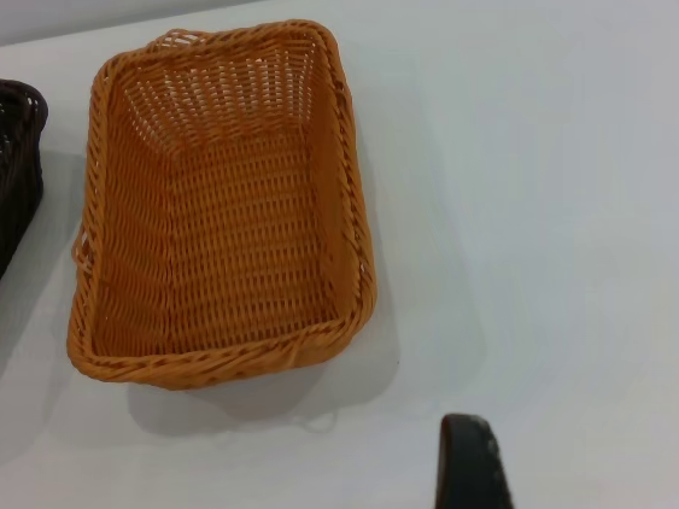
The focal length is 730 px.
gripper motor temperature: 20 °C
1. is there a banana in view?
no, there isn't
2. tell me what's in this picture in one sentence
an empty woven basket sits on a white surface, with a dark object at the left edge and a black gripper finger poking in at the bottom.
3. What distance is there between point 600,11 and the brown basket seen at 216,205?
~37.6 cm.
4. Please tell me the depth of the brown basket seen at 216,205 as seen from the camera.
~58.8 cm.
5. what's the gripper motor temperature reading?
20 °c
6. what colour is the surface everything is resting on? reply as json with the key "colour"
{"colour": "white"}
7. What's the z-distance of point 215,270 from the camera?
~55.3 cm.
